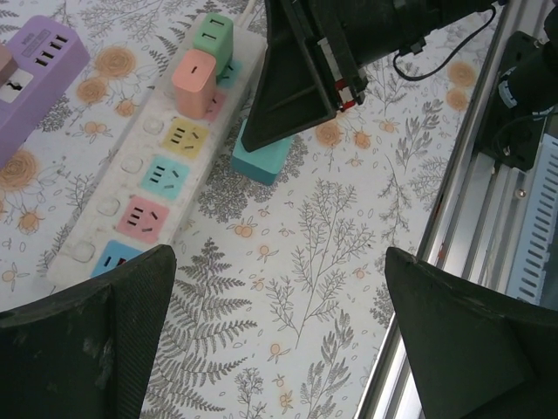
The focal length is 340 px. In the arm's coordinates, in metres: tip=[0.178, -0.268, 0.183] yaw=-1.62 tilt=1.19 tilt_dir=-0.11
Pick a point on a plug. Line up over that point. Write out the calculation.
Plug: at (194, 80)
Spot straight below the gripper: (254, 290)
Gap right in the image ~ -0.059 m
Gap up in the image ~ 0.163 m
Image right, in the arm's axes = (cos(yaw), sin(yaw)) = (cos(-1.62), sin(-1.62)) = (-0.049, -0.999)
Image up, in the arm's axes = (-sin(yaw), cos(yaw)) = (0.999, -0.049)
Move = gap right * image right + gap up * image up = -0.059 * (-0.049, -0.999) + 0.163 * (0.999, -0.049) = (0.166, 0.051) m
Target = tip + move = (0.178, -0.268) + (0.166, 0.051) = (0.344, -0.217) m
Distance to move = sqrt(0.166**2 + 0.051**2) = 0.174 m
Lined up before moving (within 0.02 m)? 0.174 >= 0.02, so no
